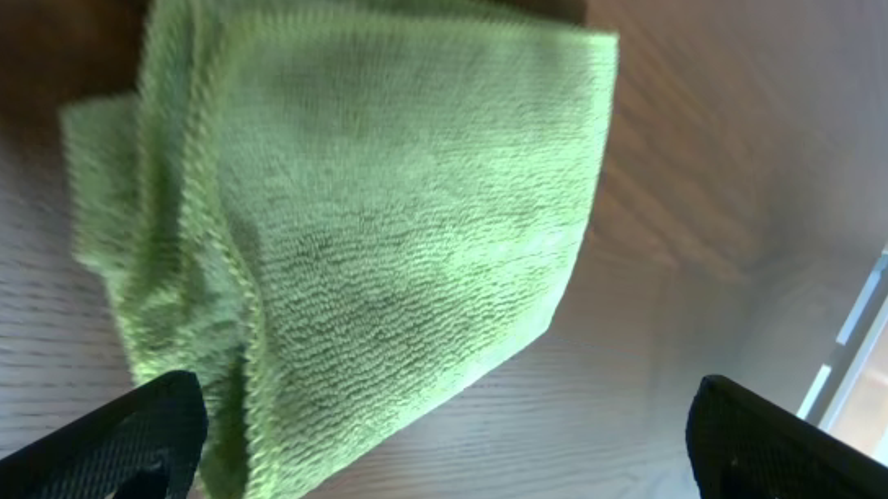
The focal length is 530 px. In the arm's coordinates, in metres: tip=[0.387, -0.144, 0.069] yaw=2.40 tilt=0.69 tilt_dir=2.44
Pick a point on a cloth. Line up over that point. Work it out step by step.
Cloth: at (333, 178)
Going straight down, the gripper lands at: (345, 316)
Offset right in the picture ≈ 0.003 m
Offset up in the picture ≈ 0.030 m
Picture right, in the arm's axes = (cos(yaw), sin(yaw)) = (cos(2.40), sin(2.40)) = (-0.737, 0.675)
Picture up, in the arm's axes = (-sin(yaw), cos(yaw)) = (-0.675, -0.737)
Move = offset right × picture right + offset up × picture up = 0.003 × (-0.737, 0.675) + 0.030 × (-0.675, -0.737) = (-0.022, -0.020) m
Target = tip + move = (0.387, -0.144) + (-0.022, -0.020) = (0.365, -0.164) m
Distance to move = √((-0.022)² + (-0.020)²) = 0.030 m
Lined up already (within 0.02 m)? 0.030 ≥ 0.02, so no
